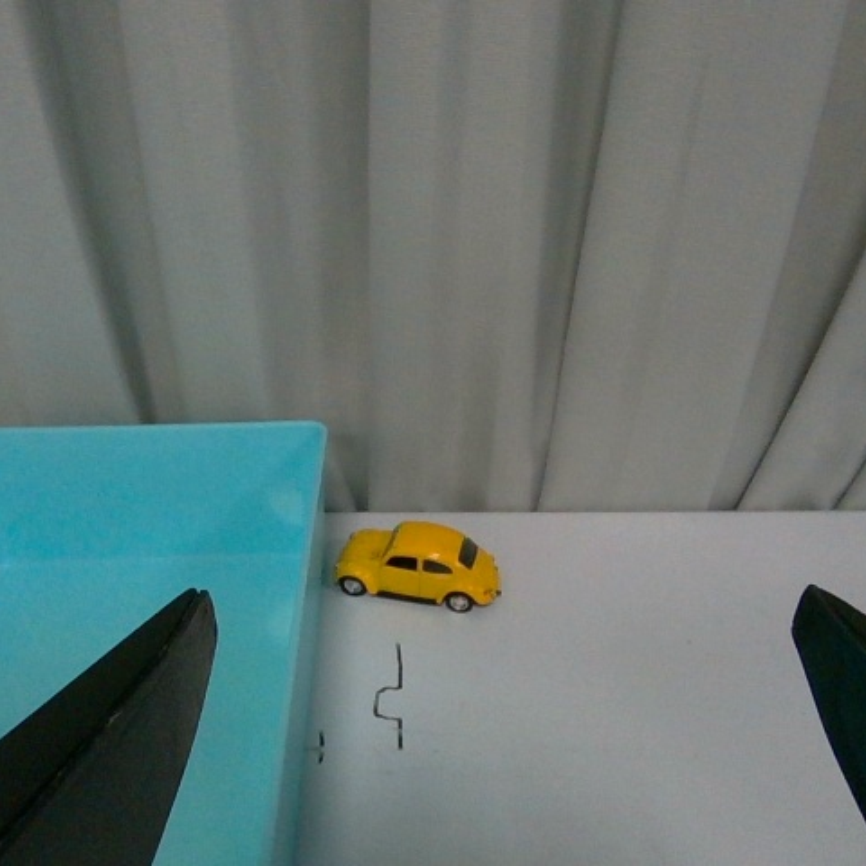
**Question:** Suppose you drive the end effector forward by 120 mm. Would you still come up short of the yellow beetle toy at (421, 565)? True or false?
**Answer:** True.

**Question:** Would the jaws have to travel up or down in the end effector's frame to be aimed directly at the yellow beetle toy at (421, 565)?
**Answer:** Down.

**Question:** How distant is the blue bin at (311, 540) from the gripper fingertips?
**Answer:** 270 mm.

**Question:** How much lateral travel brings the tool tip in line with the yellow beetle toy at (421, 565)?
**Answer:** Left by 13 mm.

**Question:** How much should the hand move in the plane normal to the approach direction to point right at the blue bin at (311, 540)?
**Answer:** Left by 67 mm, then down by 154 mm.

